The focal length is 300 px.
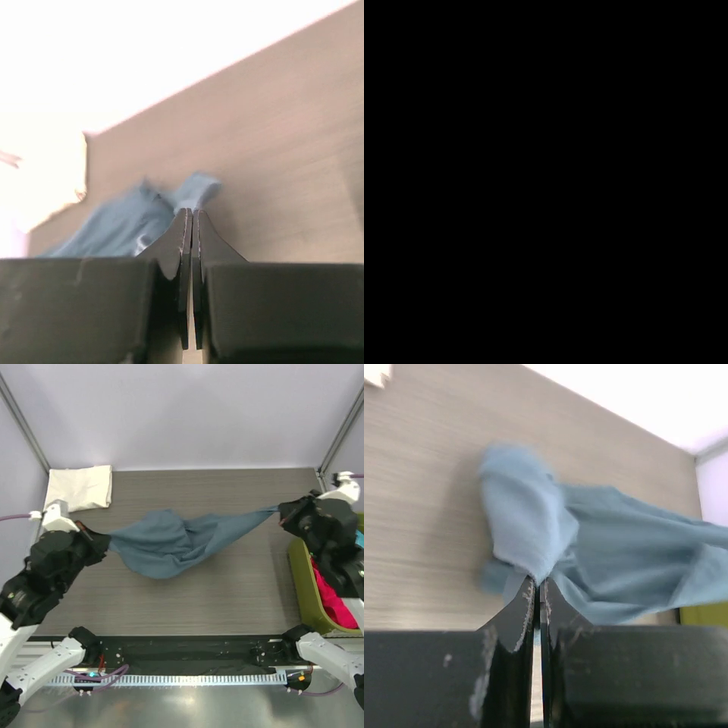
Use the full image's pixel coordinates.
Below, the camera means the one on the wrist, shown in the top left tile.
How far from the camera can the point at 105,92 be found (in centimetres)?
76.7

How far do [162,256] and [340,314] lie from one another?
6.2cm

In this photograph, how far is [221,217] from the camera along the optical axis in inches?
22.14

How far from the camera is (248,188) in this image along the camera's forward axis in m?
0.55

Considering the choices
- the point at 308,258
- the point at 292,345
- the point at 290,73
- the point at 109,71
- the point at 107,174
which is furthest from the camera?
the point at 107,174

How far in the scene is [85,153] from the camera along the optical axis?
2.882 feet

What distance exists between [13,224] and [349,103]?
962 millimetres

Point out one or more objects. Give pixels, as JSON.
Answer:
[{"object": "blue cloth", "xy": [125, 220]}]

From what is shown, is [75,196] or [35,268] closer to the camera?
[35,268]

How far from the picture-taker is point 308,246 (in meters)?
0.46

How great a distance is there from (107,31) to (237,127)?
0.33 m

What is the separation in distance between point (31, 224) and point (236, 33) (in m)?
0.76

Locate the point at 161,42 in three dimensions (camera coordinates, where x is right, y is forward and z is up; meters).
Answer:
(-0.045, 0.646, 0.304)

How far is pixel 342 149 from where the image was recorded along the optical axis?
1.569ft

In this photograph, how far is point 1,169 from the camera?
0.97m

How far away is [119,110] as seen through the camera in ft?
2.72

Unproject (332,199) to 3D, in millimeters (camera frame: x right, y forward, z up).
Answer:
(241, 460, -27)

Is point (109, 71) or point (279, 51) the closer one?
point (279, 51)
